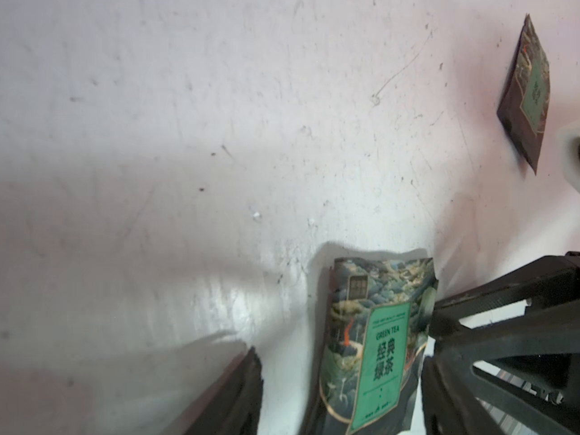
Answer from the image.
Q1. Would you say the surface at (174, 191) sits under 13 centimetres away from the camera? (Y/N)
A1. Y

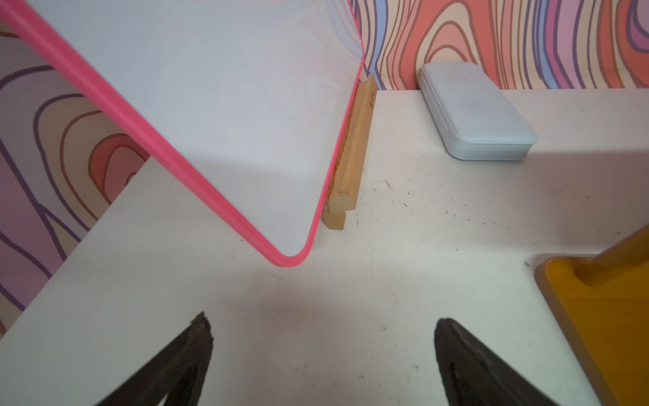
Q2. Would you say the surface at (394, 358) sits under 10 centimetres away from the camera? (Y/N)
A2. N

